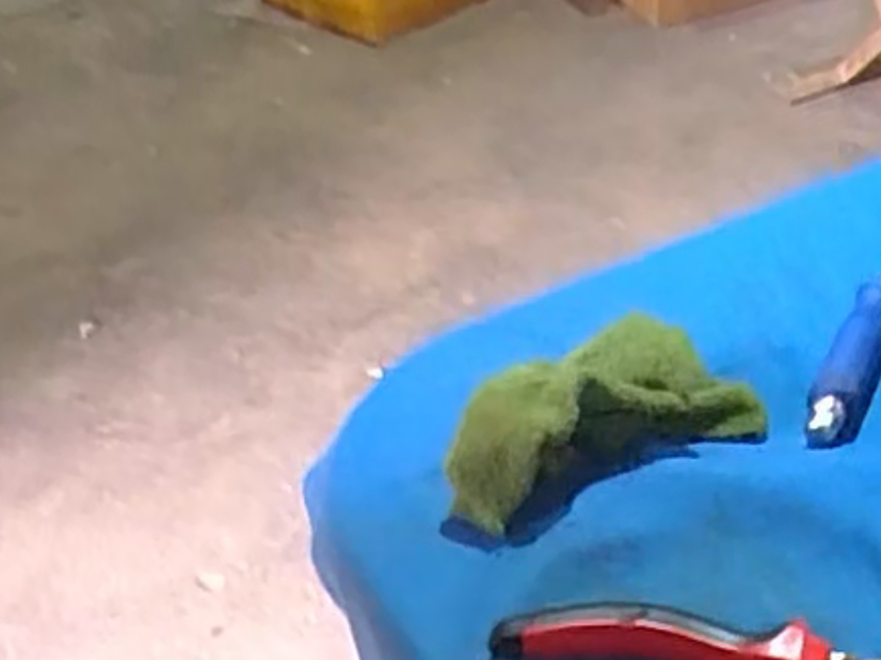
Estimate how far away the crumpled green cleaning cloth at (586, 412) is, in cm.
47.0
